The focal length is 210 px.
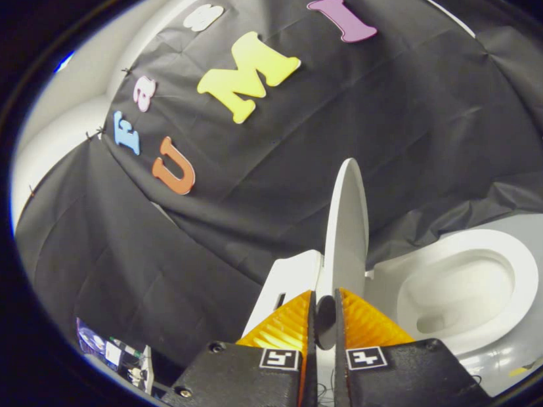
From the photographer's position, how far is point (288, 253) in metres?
1.31

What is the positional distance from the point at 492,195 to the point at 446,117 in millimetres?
517

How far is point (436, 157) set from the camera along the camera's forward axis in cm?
72.3

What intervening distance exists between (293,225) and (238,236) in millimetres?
365

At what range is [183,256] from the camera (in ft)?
4.09

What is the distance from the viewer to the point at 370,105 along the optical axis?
0.70m

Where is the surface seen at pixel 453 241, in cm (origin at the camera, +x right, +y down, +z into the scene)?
(42.2, 10.8, 35.7)

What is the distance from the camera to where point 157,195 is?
1.29 meters

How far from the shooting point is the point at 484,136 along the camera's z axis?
49.6 cm

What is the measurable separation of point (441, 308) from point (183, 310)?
1316mm

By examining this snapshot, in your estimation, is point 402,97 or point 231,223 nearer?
point 402,97

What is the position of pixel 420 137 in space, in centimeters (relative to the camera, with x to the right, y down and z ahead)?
(62.1, -34.2, 70.5)

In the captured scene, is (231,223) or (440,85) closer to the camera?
(440,85)

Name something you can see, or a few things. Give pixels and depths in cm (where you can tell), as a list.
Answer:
- exposed bowl (466, 287)
- tank (289, 281): 56.6 cm
- lid (348, 230)

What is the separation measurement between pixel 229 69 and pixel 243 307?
151.5 cm

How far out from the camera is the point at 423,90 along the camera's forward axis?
0.58m

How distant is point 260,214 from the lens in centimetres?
118.7
